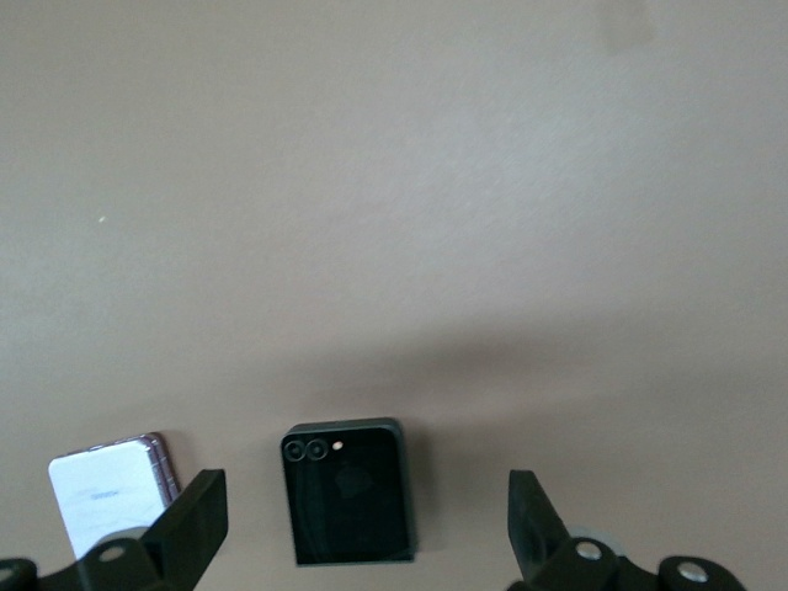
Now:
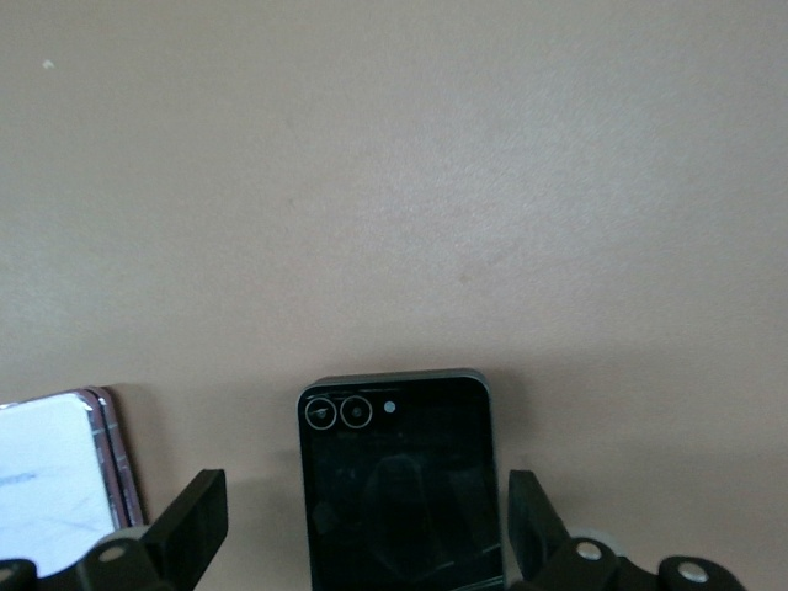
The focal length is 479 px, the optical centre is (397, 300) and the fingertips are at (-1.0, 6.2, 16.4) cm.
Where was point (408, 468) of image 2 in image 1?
[351, 483]
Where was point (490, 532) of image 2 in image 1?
[402, 523]
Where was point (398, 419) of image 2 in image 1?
[343, 452]
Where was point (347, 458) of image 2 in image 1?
[313, 478]
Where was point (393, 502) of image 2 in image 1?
[343, 505]
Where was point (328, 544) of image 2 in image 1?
[304, 533]
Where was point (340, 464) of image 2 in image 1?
[309, 482]
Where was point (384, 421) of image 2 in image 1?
[335, 454]
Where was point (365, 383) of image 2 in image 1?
[321, 431]
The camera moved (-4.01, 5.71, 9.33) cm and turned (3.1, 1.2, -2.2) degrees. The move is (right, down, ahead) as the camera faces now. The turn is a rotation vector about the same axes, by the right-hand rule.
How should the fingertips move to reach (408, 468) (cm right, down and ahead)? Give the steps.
Same point in image 1: (351, 483)
Lens distortion: small
Without the rotation = (351, 483) rotated by (-3.1, -1.2, 2.2) degrees = (332, 512)
Shift in x = 332 - 408 = -76 px
Pixels from centre = 332 - 397 = -65 px
Depth = (focal length * move right - pixels from centre * move ahead) / shift = (479 * (-4.01) - (-65) * 9.33) / (-76) = (-1920.79 - (-606.45)) / (-76) = -1314.34 / (-76) = 17.3 cm
Right of the camera = (x - centre x) * depth / focal length = (408 - 397) * 17.3 / 479 = 0.4 cm
Down from the camera = (y - centre y) * depth / focal length = (468 - 300) * 17.3 / 479 = 6.1 cm
Offset = (right, down, depth) - fingertips = (0.4, 6.1, 17.3) - (-1.0, 6.2, 16.4) = (1.4, -0.1, 0.9) cm
Between the fingers? maybe
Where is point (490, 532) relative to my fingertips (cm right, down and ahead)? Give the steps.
Same point in image 1: (402, 523)
Lens distortion: small
Without the rotation = (402, 523) rotated by (-3.1, -1.2, 2.2) degrees = (383, 555)
Shift in x = 383 - 490 = -107 px
Pixels from centre = 383 - 397 = -14 px
Depth = (focal length * move right - pixels from centre * move ahead) / shift = (479 * (-4.01) - (-14) * 9.33) / (-107) = (-1920.79 - (-130.62)) / (-107) = -1790.17 / (-107) = 16.7 cm
Right of the camera = (x - centre x) * depth / focal length = (490 - 397) * 16.7 / 479 = 3.2 cm
Down from the camera = (y - centre y) * depth / focal length = (532 - 300) * 16.7 / 479 = 8.1 cm
Offset = (right, down, depth) - fingertips = (3.2, 8.1, 16.7) - (-1.0, 6.2, 16.4) = (4.2, 1.9, 0.3) cm
Between the fingers? no
